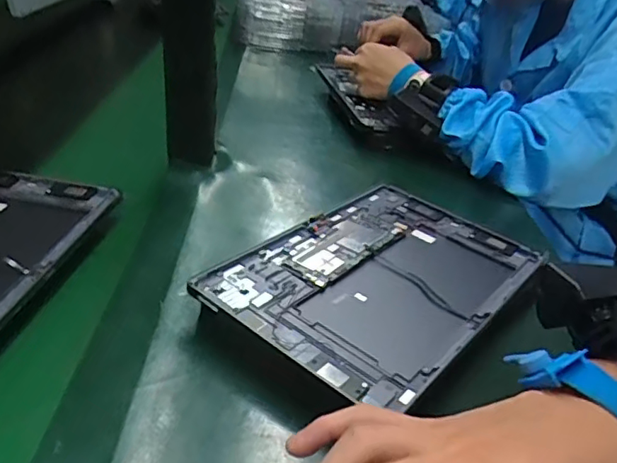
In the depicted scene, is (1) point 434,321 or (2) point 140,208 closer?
(1) point 434,321

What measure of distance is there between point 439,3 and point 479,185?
0.405 metres

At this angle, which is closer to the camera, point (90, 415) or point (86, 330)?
point (90, 415)

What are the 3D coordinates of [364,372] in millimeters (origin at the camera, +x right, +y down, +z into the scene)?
(34, 84, 333)

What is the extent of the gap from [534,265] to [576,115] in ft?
0.615

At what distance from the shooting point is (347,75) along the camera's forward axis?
0.705 metres

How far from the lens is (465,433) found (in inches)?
9.62

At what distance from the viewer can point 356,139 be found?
0.627 meters

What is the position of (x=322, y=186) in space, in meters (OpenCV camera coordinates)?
(0.015, -0.047, 0.584)

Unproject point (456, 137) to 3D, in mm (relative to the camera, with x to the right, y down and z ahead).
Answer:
(155, -98, 580)

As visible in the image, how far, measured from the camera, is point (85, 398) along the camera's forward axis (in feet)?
1.038

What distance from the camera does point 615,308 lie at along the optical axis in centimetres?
28.6

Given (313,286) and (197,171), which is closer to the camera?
(313,286)

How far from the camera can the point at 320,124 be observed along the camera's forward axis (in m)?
0.676

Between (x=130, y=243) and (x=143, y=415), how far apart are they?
168 mm

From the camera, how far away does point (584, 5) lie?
1.859 feet

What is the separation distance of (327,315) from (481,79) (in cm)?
53.4

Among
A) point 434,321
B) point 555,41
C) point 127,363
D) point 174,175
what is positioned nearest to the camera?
point 127,363

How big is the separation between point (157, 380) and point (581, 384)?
236 millimetres

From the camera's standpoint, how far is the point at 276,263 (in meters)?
0.411

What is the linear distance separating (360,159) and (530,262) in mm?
235

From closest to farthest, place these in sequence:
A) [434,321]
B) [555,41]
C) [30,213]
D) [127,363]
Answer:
[127,363] < [434,321] < [30,213] < [555,41]

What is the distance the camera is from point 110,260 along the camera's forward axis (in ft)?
1.384
